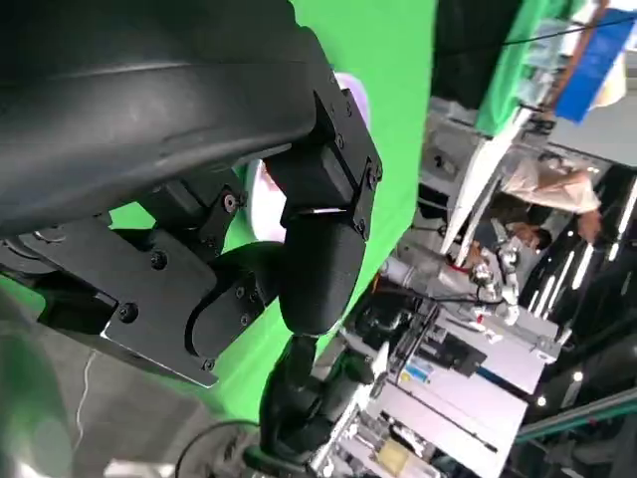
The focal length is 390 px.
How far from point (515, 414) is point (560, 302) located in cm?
187.7

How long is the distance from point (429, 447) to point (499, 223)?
5.572ft

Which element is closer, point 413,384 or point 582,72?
point 582,72

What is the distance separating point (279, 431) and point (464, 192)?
1121mm

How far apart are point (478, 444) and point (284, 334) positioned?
2.804 metres

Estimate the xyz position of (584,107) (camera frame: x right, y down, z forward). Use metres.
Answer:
(0.646, -0.332, 0.959)

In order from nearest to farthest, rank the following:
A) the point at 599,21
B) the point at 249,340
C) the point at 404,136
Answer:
the point at 249,340
the point at 404,136
the point at 599,21

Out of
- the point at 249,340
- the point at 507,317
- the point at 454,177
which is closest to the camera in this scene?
the point at 249,340

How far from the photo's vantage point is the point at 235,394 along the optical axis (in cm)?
51.1

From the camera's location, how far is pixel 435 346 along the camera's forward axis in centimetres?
285.9

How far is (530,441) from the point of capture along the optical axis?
3.982m

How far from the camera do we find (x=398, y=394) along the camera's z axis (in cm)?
293.2

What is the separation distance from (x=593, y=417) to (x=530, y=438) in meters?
0.727

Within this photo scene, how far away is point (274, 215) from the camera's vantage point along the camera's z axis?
405 millimetres

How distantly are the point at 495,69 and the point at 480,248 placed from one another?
1927mm

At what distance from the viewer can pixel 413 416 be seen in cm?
287.6

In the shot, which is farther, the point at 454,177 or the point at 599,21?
the point at 454,177

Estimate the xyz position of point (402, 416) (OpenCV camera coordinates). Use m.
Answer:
(0.583, 1.311, 2.893)

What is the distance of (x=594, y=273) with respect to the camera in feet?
13.046

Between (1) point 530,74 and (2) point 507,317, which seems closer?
(1) point 530,74

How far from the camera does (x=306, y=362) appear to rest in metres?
0.331

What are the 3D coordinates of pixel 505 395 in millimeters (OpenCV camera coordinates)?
(1317, 1133, 2827)

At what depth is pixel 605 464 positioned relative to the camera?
10.559ft
